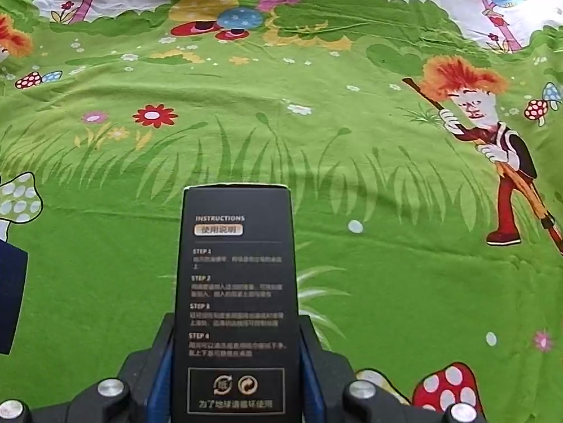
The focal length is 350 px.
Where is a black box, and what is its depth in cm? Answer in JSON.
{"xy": [236, 310], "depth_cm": 10.1}
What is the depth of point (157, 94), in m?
0.305
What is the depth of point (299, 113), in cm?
28.8
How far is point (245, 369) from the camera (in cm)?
9.3
